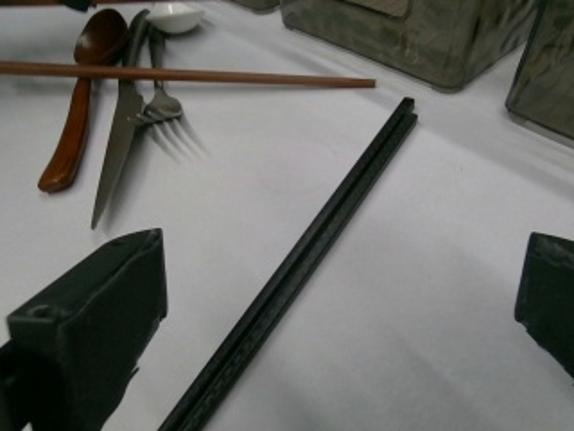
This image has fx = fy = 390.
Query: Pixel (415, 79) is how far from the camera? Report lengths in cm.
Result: That's 22.2cm.
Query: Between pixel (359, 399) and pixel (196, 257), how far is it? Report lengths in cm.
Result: Just about 8.4cm.
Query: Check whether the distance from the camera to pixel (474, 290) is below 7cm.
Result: No.
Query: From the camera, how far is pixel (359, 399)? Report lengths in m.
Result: Depth: 0.118m.
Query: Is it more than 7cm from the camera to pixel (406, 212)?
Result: Yes.
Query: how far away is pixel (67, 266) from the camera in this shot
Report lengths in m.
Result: Close to 0.168m.
